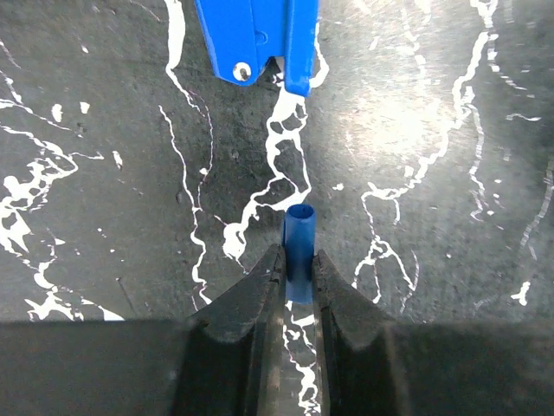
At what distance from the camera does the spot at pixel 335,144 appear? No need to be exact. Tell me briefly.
About 6 in from the camera.
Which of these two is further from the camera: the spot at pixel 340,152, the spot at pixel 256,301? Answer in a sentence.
That's the spot at pixel 340,152.
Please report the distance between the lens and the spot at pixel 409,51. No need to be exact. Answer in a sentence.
The camera is 6 in from the spot at pixel 409,51.
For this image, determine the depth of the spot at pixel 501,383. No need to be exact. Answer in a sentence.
The depth is 1 in.
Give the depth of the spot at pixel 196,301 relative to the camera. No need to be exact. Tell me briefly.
8 in from the camera.
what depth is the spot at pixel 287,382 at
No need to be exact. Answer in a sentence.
Its depth is about 9 in.
